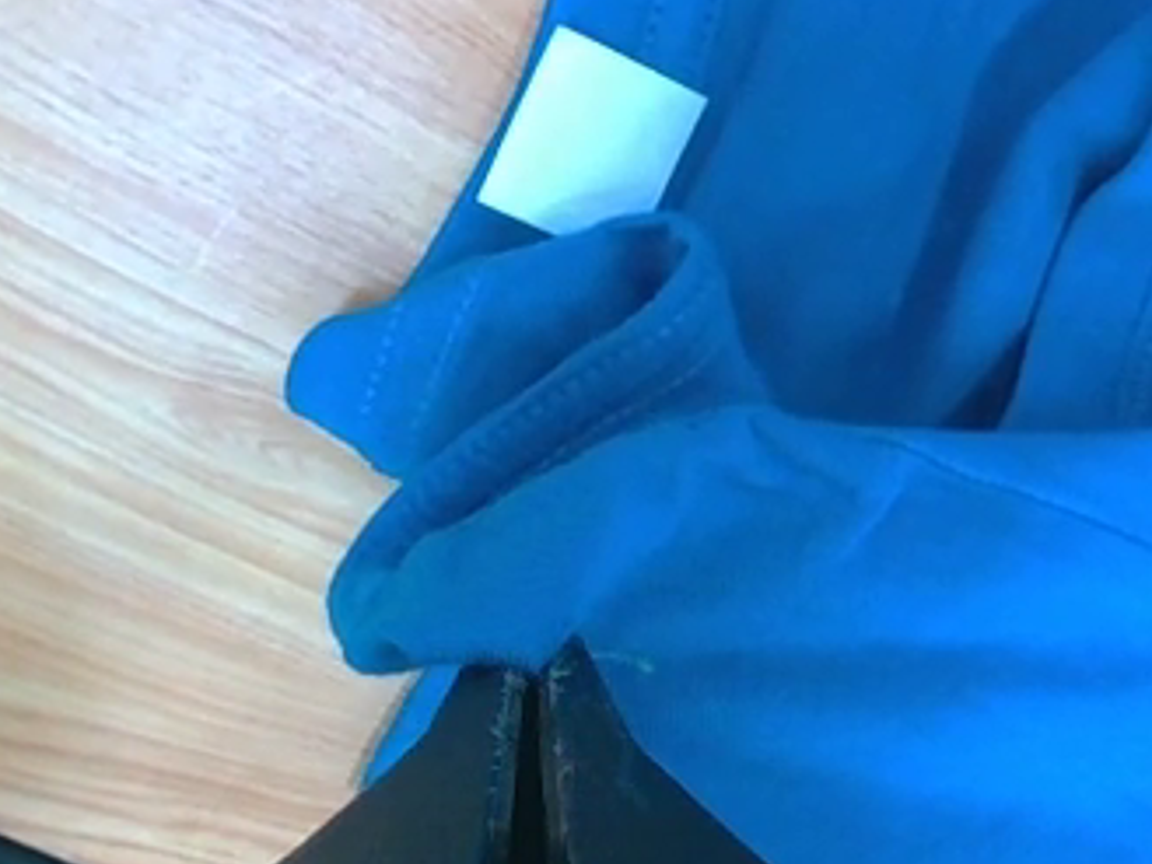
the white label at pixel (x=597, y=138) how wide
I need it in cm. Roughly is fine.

About 2 cm

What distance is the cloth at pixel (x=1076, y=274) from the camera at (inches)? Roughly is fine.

About 7 in

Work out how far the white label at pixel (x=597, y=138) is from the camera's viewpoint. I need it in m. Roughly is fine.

About 0.18 m

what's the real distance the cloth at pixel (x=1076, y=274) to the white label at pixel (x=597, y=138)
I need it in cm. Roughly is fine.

About 7 cm

